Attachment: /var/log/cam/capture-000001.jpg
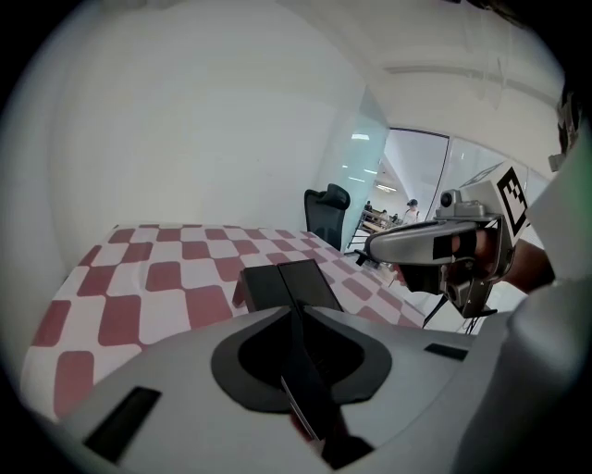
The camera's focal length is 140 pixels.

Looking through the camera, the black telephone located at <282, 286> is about 16.0 centimeters away.
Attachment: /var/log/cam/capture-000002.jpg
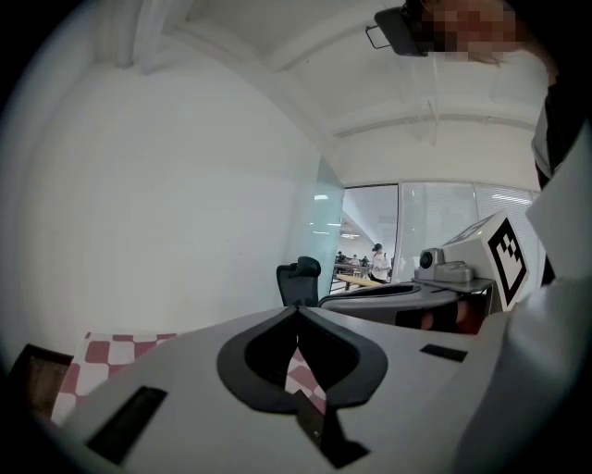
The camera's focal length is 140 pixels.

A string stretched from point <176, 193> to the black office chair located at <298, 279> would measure 107.7 centimeters.
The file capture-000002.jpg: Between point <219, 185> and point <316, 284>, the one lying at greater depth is point <316, 284>.
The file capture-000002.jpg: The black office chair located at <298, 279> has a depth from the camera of 113.5 centimeters.
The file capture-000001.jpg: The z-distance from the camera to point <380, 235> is 12.4 centimeters.
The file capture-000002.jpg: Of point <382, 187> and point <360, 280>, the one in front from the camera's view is point <382, 187>.
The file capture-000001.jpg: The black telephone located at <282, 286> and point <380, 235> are 12.0 centimeters apart.
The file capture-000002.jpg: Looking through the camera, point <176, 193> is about 69.6 centimeters away.
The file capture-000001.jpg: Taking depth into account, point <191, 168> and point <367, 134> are 189.9 centimeters apart.
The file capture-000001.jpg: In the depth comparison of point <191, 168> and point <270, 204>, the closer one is point <191, 168>.
